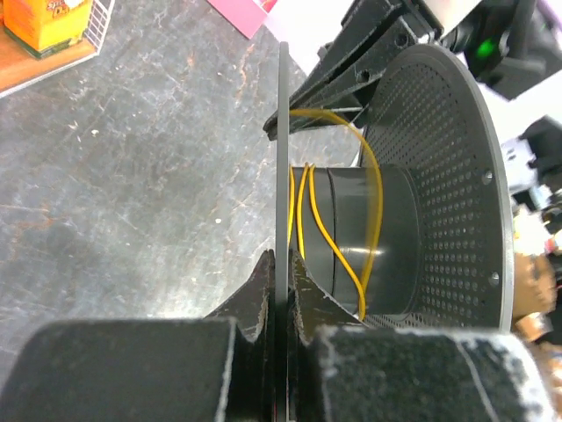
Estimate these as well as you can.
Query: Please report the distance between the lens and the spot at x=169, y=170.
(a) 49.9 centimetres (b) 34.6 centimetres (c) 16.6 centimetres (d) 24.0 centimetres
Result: (a) 49.9 centimetres
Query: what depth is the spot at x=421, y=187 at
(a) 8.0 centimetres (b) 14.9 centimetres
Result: (b) 14.9 centimetres
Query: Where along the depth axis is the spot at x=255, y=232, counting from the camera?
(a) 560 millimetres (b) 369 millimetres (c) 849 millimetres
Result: (a) 560 millimetres
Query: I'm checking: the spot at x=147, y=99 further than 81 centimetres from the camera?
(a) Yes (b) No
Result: (b) No
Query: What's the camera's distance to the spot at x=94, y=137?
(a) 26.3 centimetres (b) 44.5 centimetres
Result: (b) 44.5 centimetres
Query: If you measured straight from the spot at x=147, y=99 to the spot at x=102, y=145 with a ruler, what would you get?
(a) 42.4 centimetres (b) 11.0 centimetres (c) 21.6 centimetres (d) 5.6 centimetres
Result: (b) 11.0 centimetres
